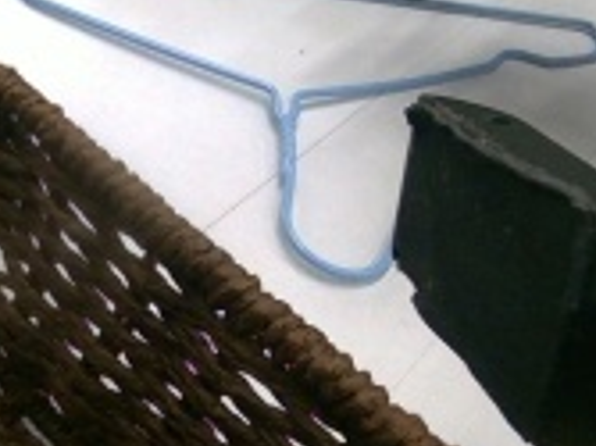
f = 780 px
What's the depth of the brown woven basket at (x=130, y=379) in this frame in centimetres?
18.4 centimeters

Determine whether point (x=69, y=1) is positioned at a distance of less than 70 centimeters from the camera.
yes

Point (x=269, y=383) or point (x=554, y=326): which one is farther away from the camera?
point (x=269, y=383)

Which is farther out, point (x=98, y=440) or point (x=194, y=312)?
point (x=98, y=440)

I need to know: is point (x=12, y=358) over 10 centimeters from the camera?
yes

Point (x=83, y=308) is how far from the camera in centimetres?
18.6 centimeters

